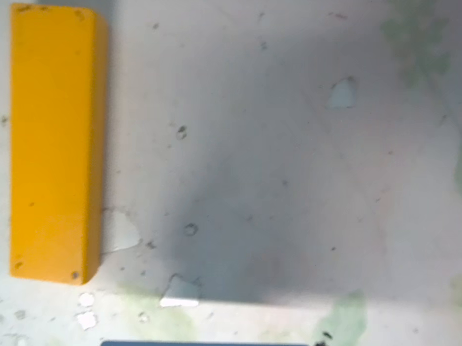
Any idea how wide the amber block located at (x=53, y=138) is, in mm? About 32 mm.
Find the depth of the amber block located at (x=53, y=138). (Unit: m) It's 0.114 m away.
